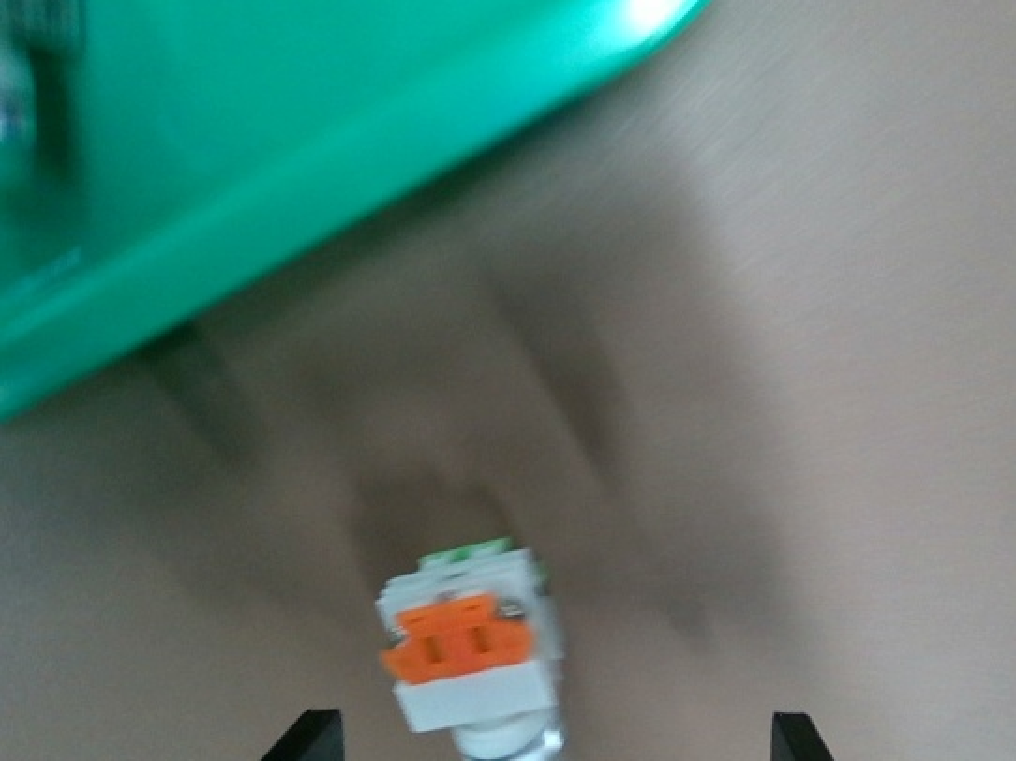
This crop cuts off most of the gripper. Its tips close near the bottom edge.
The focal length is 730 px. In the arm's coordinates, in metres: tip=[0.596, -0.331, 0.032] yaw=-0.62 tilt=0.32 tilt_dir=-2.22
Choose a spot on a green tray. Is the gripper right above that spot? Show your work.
Green tray: at (218, 132)
Going straight down, the gripper lands at: (565, 659)
Error right in the image ≈ -0.069 m
Error up in the image ≈ 0.126 m
Image right, in the arm's axes = (cos(yaw), sin(yaw)) = (cos(-0.62), sin(-0.62)) = (0.814, -0.581)
Image up, in the arm's axes = (-sin(yaw), cos(yaw)) = (0.581, 0.814)
Move = error right · image right + error up · image up = -0.069 · (0.814, -0.581) + 0.126 · (0.581, 0.814) = (0.017, 0.143) m
Goal = tip + move = (0.596, -0.331) + (0.017, 0.143) = (0.613, -0.188) m
Length of the move = √(0.017² + 0.143²) = 0.144 m
Lined up (within 0.02 m)? 0.144 ≥ 0.02, so no
